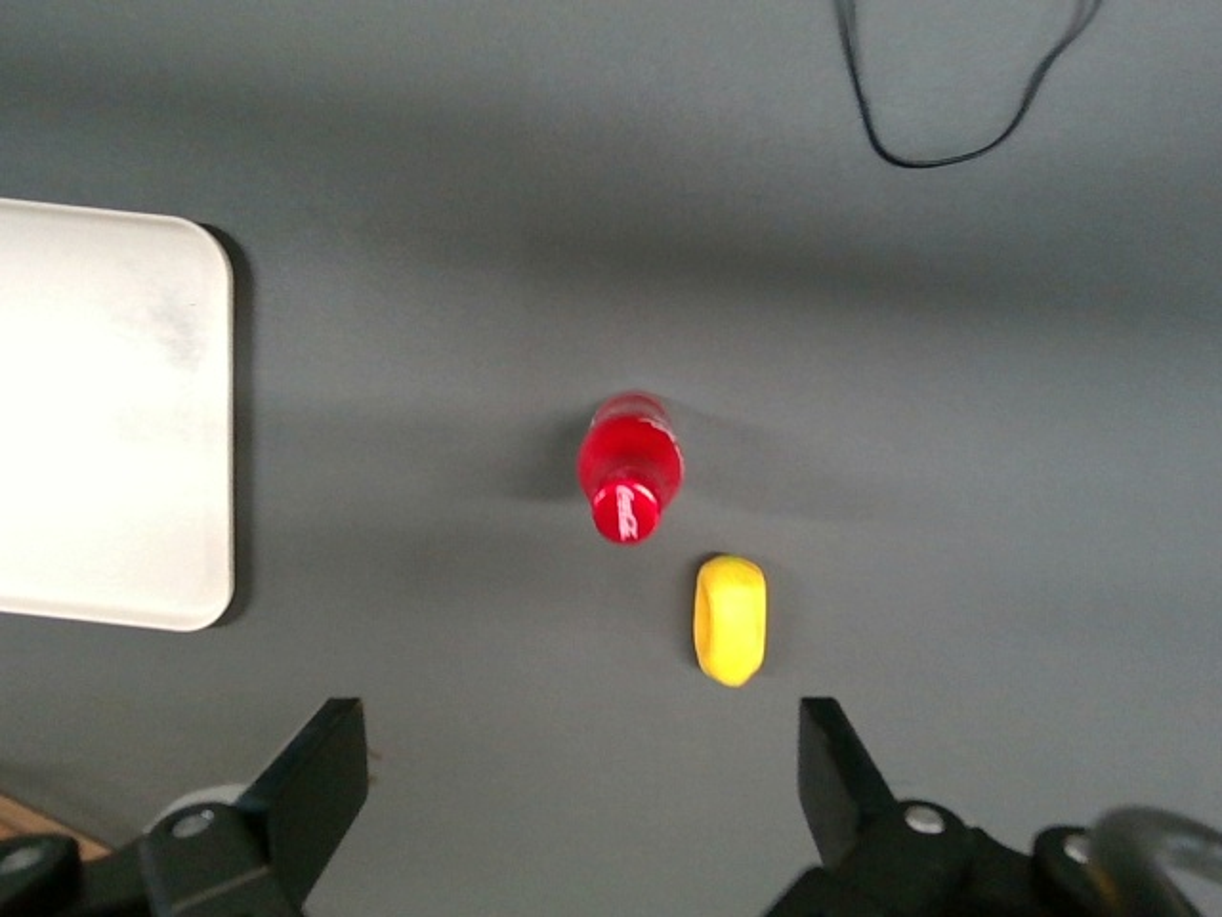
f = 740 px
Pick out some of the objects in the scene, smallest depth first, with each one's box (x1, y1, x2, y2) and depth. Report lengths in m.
1. red bottle: [577, 392, 684, 544]; 0.310 m
2. yellow block: [693, 556, 766, 688]; 0.441 m
3. white tray: [0, 199, 233, 630]; 0.469 m

